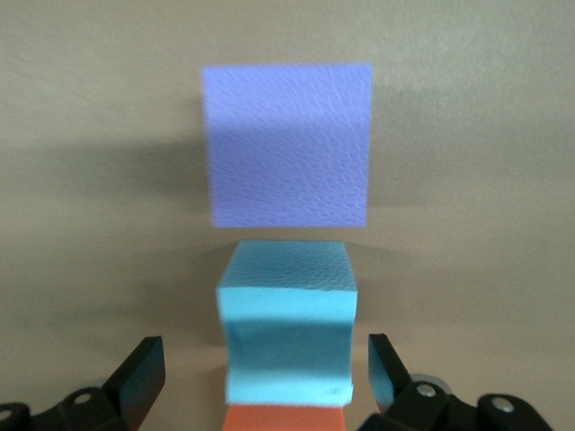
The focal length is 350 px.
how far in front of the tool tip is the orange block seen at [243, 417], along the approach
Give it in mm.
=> ~16 millimeters.
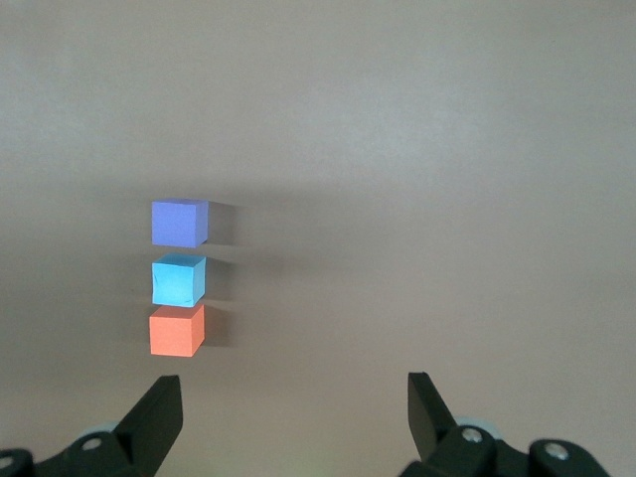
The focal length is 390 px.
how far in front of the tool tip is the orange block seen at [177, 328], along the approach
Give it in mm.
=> ~385 millimeters.
